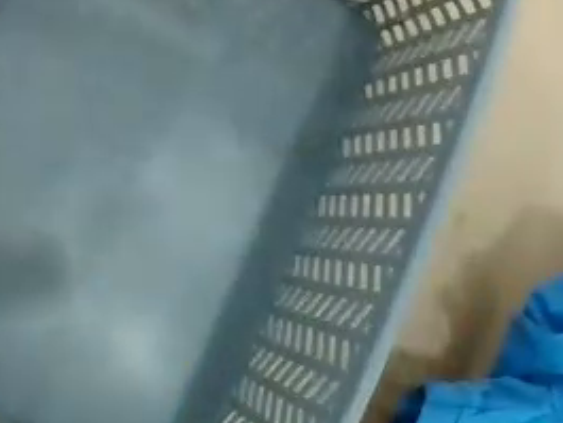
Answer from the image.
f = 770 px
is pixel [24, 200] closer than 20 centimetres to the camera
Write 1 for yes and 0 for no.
0
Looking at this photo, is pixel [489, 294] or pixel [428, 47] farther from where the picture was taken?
I think pixel [489, 294].
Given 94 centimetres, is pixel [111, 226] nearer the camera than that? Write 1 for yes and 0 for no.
1
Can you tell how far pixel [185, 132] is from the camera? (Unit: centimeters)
Roughly 40 centimetres from the viewpoint.
